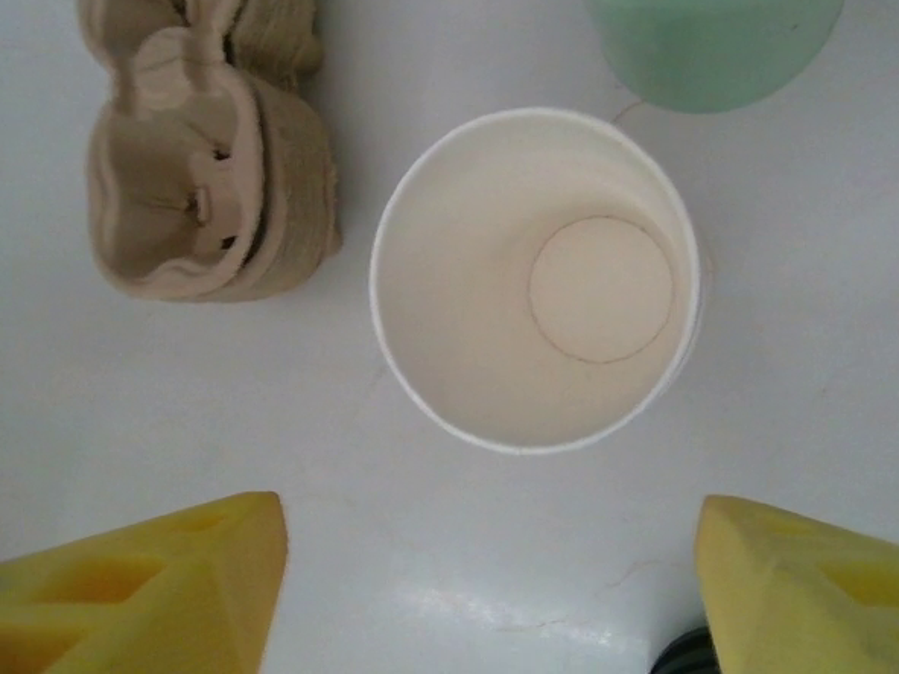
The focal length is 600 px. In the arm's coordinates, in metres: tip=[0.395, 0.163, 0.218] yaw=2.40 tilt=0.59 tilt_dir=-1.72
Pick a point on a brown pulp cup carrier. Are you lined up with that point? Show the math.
Brown pulp cup carrier: pixel (210, 171)
Spot straight below the gripper: (571, 449)
Error right in the image ~ -0.214 m
Error up in the image ~ 0.109 m
Image right, in the arm's axes = (cos(yaw), sin(yaw)) = (cos(2.40), sin(2.40)) = (-0.737, 0.675)
Image up, in the arm's axes = (-sin(yaw), cos(yaw)) = (-0.675, -0.737)
Move = error right * image right + error up * image up = -0.214 * (-0.737, 0.675) + 0.109 * (-0.675, -0.737) = (0.084, -0.225) m
New position = tip + move = (0.395, 0.163) + (0.084, -0.225) = (0.479, -0.062) m
Distance to move = sqrt(0.084**2 + (-0.225)**2) = 0.240 m
Lined up (within 0.02 m)? 0.240 >= 0.02, so no
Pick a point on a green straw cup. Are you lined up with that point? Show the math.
Green straw cup: pixel (708, 26)
Spot straight below the gripper: (571, 449)
Error right in the image ~ 0.031 m
Error up in the image ~ 0.126 m
Image right, in the arm's axes = (cos(yaw), sin(yaw)) = (cos(2.40), sin(2.40)) = (-0.737, 0.675)
Image up, in the arm's axes = (-sin(yaw), cos(yaw)) = (-0.675, -0.737)
Move = error right * image right + error up * image up = 0.031 * (-0.737, 0.675) + 0.126 * (-0.675, -0.737) = (-0.108, -0.072) m
New position = tip + move = (0.395, 0.163) + (-0.108, -0.072) = (0.287, 0.091) m
Distance to move = sqrt((-0.108)**2 + (-0.072)**2) = 0.130 m
Lined up (within 0.02 m)? 0.130 >= 0.02, so no
